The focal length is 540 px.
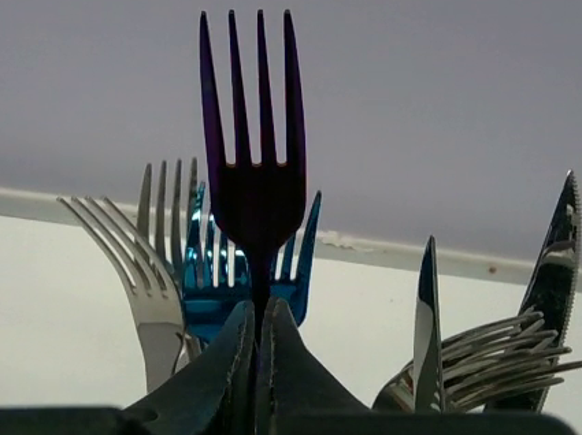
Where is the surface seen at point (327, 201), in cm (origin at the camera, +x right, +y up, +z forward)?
(3.2, 1.3, 47.5)

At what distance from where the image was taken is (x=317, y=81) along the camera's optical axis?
15.84 inches

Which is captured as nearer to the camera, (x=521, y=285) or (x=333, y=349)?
(x=333, y=349)

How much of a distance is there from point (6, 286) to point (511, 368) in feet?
1.179

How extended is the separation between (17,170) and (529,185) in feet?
1.455

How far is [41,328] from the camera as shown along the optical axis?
1.221 feet

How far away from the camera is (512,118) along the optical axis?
1.332 feet

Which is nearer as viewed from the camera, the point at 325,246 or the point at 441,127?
the point at 441,127

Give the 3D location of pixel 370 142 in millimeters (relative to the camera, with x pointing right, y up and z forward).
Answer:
(63, 58, 432)

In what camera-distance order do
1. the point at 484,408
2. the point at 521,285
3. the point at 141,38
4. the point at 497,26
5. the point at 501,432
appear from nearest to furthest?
the point at 501,432, the point at 484,408, the point at 497,26, the point at 141,38, the point at 521,285

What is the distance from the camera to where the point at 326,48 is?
15.07 inches

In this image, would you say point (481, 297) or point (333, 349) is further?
point (481, 297)

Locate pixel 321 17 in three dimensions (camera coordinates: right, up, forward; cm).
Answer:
(2.0, 13.4, 36.8)

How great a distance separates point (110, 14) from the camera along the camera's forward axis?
1.245 ft

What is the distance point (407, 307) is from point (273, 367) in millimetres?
348

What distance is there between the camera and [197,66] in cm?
40.1

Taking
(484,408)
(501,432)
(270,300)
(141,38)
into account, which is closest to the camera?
(501,432)

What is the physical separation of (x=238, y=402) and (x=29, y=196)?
0.464 m

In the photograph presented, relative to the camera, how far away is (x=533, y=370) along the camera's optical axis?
0.178 meters

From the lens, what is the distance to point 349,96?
1.332 feet

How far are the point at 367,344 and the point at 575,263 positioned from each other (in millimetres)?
231

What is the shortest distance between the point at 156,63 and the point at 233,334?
0.331 m

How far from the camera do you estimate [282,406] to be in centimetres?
7.7
